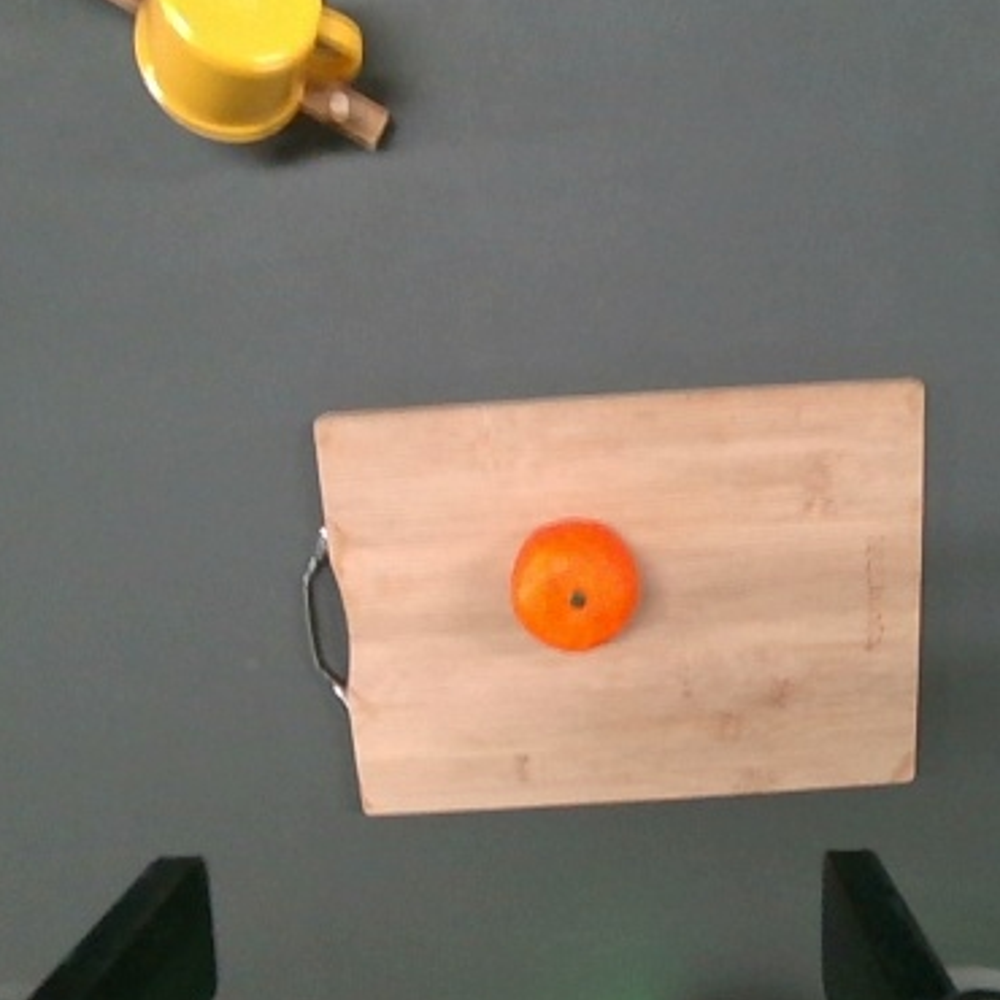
Best lateral move for the gripper to clear the yellow cup: right.
The horizontal direction the orange near (574,574) must move in the image to reach the yellow cup is left.
The direction the cutting board near (760,674) must move sideways to be horizontally centred in the image is left.
